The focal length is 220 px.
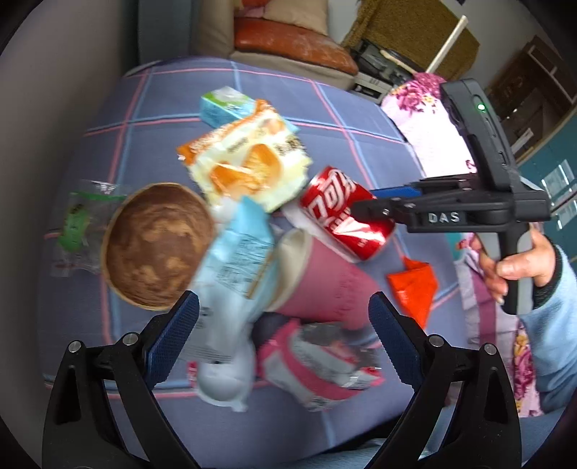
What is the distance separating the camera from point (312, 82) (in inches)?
15.31

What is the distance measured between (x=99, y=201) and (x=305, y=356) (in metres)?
0.22

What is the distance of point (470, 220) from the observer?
0.10 meters

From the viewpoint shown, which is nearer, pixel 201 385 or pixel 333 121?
pixel 201 385

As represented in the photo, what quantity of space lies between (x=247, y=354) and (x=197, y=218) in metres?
0.12

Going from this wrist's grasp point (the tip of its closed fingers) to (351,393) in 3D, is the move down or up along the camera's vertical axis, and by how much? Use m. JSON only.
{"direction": "down", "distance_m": 0.078}

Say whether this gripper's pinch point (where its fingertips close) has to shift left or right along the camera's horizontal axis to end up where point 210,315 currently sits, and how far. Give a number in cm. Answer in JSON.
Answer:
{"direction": "left", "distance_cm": 4.7}

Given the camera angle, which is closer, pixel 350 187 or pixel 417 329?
pixel 417 329

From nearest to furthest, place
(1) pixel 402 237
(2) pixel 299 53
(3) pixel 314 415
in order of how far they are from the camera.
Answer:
(3) pixel 314 415 → (1) pixel 402 237 → (2) pixel 299 53

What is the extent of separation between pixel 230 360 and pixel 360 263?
170 mm

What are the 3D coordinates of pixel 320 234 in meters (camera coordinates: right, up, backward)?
(0.037, 0.000, -0.213)

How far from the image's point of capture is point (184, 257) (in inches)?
7.16

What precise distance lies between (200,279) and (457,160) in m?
0.70

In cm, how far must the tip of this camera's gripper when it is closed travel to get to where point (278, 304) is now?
2.4

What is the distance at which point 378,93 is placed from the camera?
1230 mm

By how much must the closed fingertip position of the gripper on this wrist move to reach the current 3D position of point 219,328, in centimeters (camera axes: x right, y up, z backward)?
(-4.2, -2.7, -0.3)

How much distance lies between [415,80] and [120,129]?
970mm

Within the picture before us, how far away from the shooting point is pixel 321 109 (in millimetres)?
347

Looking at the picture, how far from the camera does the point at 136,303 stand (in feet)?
0.43

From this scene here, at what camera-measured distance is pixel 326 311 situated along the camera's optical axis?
6.27 inches

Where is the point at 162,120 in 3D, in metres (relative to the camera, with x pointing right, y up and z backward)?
(-0.159, 0.152, -0.236)

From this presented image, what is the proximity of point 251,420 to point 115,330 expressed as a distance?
0.463 feet

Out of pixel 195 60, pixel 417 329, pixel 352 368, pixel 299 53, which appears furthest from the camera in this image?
pixel 299 53

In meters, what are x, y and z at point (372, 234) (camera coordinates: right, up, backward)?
(0.083, 0.000, -0.193)

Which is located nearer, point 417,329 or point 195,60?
point 417,329

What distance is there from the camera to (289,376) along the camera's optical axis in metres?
0.14

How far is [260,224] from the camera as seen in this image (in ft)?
0.55
